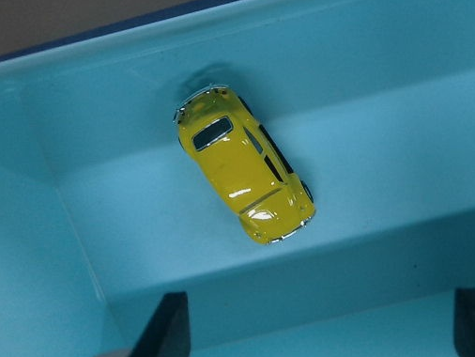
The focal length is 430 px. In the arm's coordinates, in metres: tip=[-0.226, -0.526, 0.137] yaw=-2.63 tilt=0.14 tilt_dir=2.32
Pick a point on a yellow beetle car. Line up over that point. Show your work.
Yellow beetle car: pixel (233, 148)
Spot straight below the gripper: (300, 198)
Offset right in the image ~ -0.038 m
Offset up in the image ~ 0.036 m
Image right, in the arm's axes = (cos(yaw), sin(yaw)) = (cos(-2.63), sin(-2.63)) = (-0.872, -0.490)
Image up, in the arm's axes = (-sin(yaw), cos(yaw)) = (0.490, -0.872)
Move = offset right * image right + offset up * image up = -0.038 * (-0.872, -0.490) + 0.036 * (0.490, -0.872) = (0.051, -0.013) m
Target = tip + move = (-0.226, -0.526) + (0.051, -0.013) = (-0.175, -0.539) m
Length of the move = sqrt(0.051**2 + (-0.013)**2) = 0.053 m
Lined up before moving (within 0.02 m)? 0.053 >= 0.02, so no
